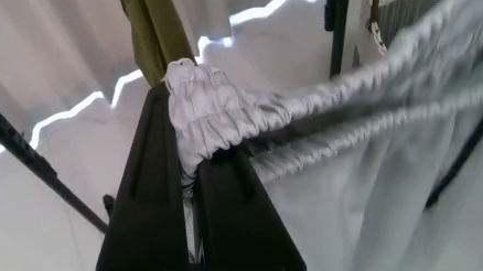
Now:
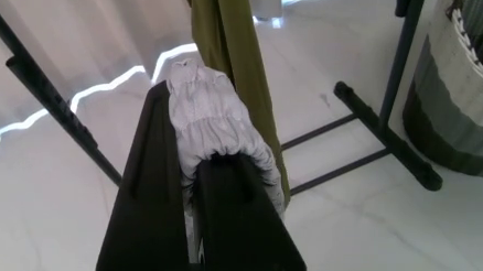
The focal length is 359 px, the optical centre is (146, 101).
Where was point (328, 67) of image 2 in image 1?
[278, 79]
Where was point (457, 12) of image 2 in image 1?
[374, 25]
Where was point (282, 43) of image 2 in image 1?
[235, 60]
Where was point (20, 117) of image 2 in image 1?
out of view
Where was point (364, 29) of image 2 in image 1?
[306, 42]
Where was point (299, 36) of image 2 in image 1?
[248, 53]
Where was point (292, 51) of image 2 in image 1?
[243, 67]
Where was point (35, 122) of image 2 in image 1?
out of view
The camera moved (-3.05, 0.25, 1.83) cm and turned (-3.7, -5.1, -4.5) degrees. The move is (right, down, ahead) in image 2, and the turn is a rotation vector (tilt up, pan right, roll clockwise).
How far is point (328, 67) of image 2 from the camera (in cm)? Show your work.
Same point in image 1: (278, 79)
Lens distortion: small
Corrected for the turn = (278, 79) rotated by (3.7, 5.1, 4.5) degrees = (319, 67)
Disparity in x = 319 - 328 = -9 px, too small to triangulate
Estimated depth ≈ 124.6 cm
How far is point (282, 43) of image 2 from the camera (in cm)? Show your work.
Same point in image 1: (235, 60)
Lens distortion: small
Corrected for the turn = (235, 60) rotated by (3.7, 5.1, 4.5) degrees = (275, 44)
Disparity in x = 275 - 282 = -7 px, too small to triangulate
Estimated depth ≈ 139.0 cm
